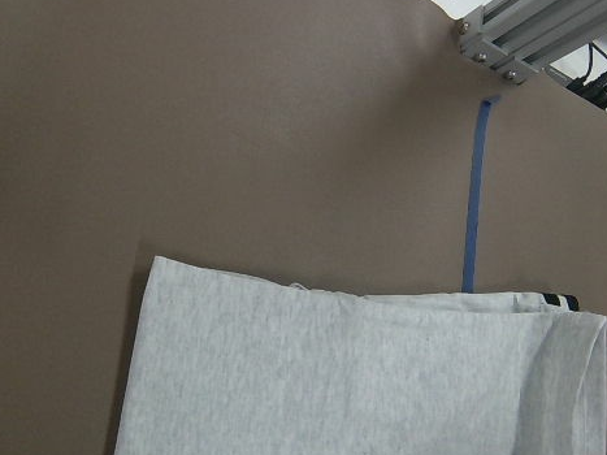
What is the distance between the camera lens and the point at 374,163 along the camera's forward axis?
403mm

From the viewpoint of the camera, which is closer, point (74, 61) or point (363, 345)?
point (74, 61)

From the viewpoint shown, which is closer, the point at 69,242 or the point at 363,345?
the point at 69,242

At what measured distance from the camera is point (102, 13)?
1.087 feet

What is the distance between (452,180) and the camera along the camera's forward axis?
1.431ft

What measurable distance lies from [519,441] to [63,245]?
317 mm

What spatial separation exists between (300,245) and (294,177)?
4.2 cm

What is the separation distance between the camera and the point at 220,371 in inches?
12.55

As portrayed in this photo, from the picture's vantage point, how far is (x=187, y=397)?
0.306 metres

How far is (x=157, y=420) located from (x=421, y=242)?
20.7 cm

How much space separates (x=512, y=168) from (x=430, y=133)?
82 millimetres

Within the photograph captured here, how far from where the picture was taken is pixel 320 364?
347mm

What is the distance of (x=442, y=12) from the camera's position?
46.9 centimetres

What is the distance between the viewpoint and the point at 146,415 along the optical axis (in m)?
0.293

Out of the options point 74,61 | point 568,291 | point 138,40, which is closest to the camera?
point 74,61

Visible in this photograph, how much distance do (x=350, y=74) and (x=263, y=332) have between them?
187 millimetres

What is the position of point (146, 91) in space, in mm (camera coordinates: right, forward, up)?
(-88, 334, 76)

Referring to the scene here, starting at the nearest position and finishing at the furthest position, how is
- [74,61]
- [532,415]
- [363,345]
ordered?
[74,61] < [363,345] < [532,415]

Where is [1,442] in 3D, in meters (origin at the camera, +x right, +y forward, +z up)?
(-0.132, 0.263, -0.094)

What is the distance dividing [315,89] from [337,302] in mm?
139

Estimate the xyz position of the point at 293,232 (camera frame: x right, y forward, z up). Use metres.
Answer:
(-0.006, 0.362, -0.003)

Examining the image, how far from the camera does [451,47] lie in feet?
1.530

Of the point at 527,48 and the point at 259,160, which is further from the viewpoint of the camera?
the point at 527,48
